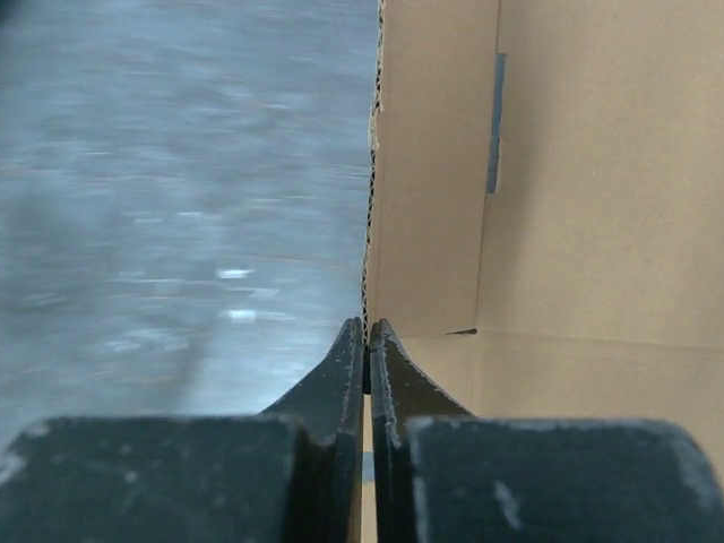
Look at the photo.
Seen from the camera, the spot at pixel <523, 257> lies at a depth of 244 millimeters.
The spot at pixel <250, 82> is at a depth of 293 millimeters.
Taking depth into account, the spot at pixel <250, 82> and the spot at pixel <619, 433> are 300 millimeters apart.
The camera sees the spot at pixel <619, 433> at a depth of 33 millimeters.
